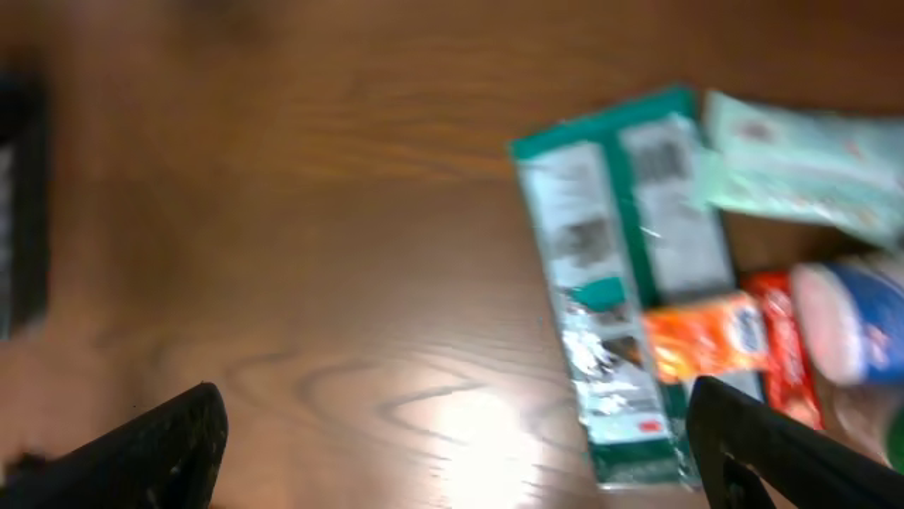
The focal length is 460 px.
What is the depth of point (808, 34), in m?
0.33
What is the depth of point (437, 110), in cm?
41.8
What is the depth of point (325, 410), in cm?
47.1
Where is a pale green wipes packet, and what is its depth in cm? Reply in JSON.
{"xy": [801, 167], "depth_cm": 30.9}
